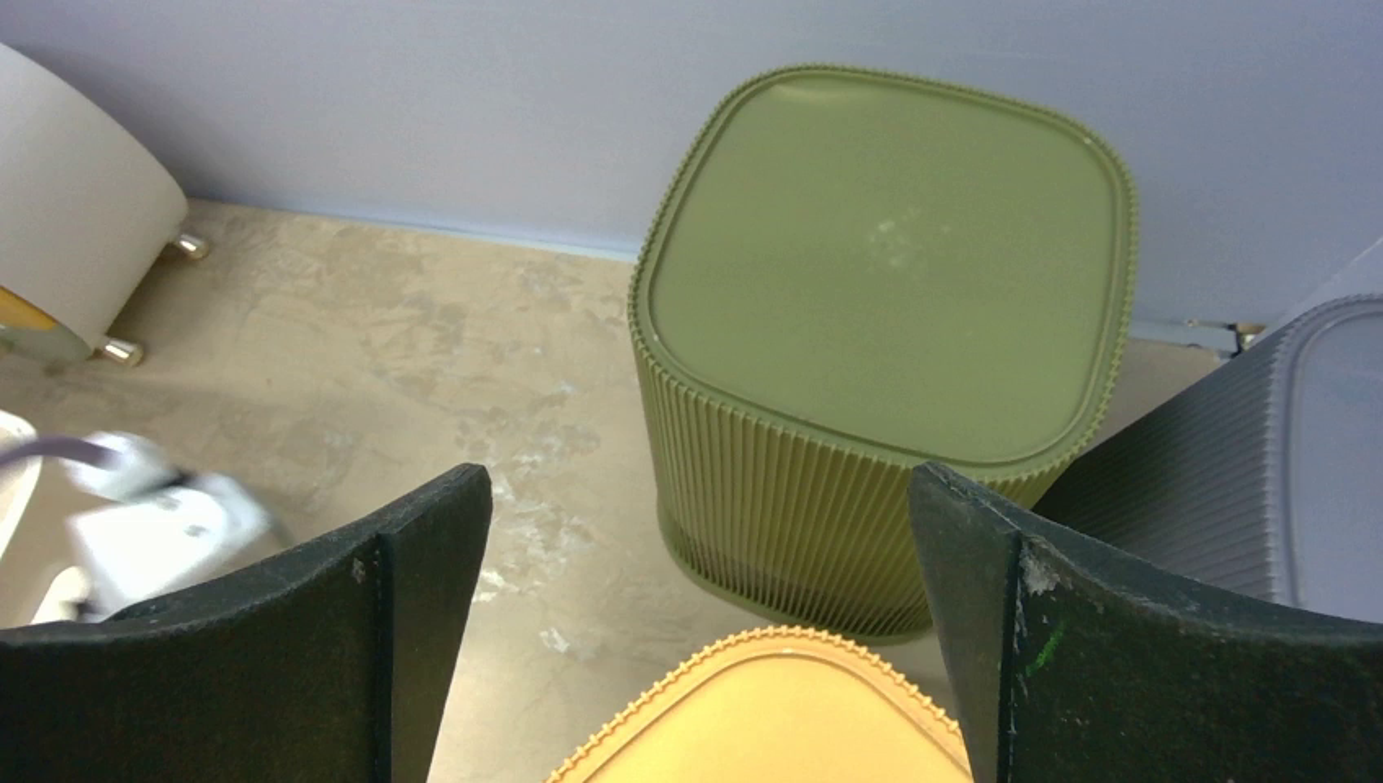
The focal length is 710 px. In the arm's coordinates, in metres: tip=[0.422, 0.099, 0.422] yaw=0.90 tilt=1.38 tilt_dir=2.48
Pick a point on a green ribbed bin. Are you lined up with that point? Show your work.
Green ribbed bin: at (883, 263)
Where the gripper would land if lowered straight down: (723, 592)
Offset right in the picture ~ 0.070 m
Offset up in the picture ~ 0.134 m
Picture right, in the arm's axes = (cos(yaw), sin(yaw)) = (cos(0.90), sin(0.90)) = (0.622, 0.783)
Picture up, in the arm's axes = (-sin(yaw), cos(yaw)) = (-0.783, 0.622)
Move = offset right * picture right + offset up * picture up = 0.070 * (0.622, 0.783) + 0.134 * (-0.783, 0.622) = (-0.061, 0.138) m
Target = tip + move = (0.422, 0.099) + (-0.061, 0.138) = (0.361, 0.237) m
Distance to move = sqrt((-0.061)**2 + 0.138**2) = 0.151 m
Lined up (within 0.02 m)? 0.151 >= 0.02, so no
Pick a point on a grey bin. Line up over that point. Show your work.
Grey bin: at (1287, 472)
Where the gripper would land if lowered straight down: (723, 592)
Offset right in the picture ~ 0.203 m
Offset up in the picture ~ 0.037 m
Picture right, in the arm's axes = (cos(yaw), sin(yaw)) = (cos(0.90), sin(0.90)) = (0.622, 0.783)
Picture up, in the arm's axes = (-sin(yaw), cos(yaw)) = (-0.783, 0.622)
Move = offset right * picture right + offset up * picture up = 0.203 * (0.622, 0.783) + 0.037 * (-0.783, 0.622) = (0.097, 0.182) m
Target = tip + move = (0.422, 0.099) + (0.097, 0.182) = (0.519, 0.281) m
Distance to move = sqrt(0.097**2 + 0.182**2) = 0.206 m
Lined up before moving (within 0.02 m)? 0.206 >= 0.02, so no
